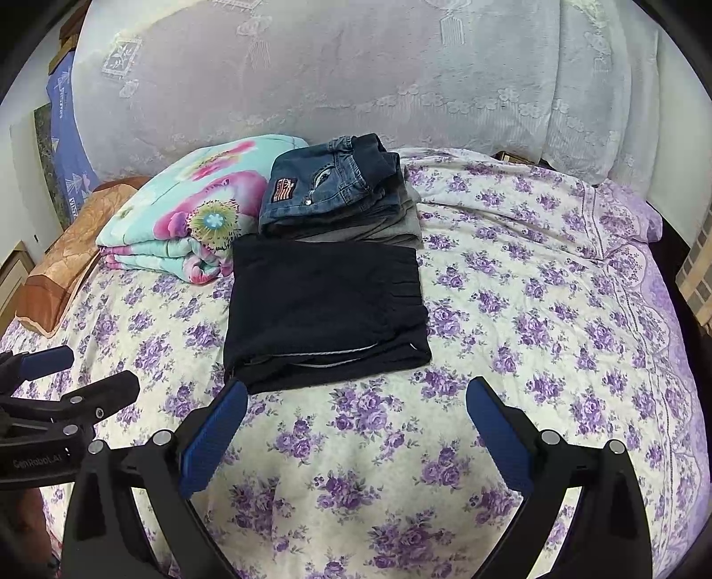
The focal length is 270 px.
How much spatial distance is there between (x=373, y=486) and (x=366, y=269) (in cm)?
26.0

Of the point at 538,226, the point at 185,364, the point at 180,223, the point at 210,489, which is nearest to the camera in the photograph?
the point at 210,489

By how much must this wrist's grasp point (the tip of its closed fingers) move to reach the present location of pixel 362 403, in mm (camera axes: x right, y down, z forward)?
(4, 74, 160)

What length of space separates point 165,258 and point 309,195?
29.0 centimetres

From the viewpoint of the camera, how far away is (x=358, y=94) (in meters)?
0.497

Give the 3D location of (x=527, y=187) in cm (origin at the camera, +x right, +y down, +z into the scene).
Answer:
(37.9, -25.6, 48.6)

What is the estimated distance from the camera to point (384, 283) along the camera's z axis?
0.347m

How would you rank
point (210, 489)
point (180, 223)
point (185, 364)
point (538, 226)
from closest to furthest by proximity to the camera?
point (210, 489) < point (185, 364) < point (180, 223) < point (538, 226)

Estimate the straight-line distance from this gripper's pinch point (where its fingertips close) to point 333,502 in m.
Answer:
0.181

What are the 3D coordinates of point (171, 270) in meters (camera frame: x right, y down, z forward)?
(-0.333, -0.058, 0.407)

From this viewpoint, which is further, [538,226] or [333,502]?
[538,226]

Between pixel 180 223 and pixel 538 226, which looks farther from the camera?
pixel 538 226

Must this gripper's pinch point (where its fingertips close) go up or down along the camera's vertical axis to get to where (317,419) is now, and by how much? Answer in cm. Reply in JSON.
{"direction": "down", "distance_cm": 8.9}

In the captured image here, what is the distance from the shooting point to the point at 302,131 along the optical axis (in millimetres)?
583

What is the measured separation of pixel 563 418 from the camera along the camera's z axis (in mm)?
253

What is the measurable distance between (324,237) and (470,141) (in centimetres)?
41.4

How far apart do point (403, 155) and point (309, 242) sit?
13.29 inches

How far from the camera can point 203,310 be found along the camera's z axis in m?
0.360

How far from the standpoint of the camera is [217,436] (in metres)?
0.081

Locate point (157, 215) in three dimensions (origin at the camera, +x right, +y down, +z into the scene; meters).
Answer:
(-0.363, -0.158, 0.383)

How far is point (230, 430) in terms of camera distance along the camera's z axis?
0.091m

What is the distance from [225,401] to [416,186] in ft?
1.844

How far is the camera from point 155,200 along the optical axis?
0.432 meters

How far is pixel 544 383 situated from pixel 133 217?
2.529 ft

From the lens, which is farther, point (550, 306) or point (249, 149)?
point (249, 149)

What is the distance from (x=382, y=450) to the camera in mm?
251

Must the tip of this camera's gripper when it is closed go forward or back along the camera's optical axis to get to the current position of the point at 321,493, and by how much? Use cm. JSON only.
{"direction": "forward", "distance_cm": 9.3}
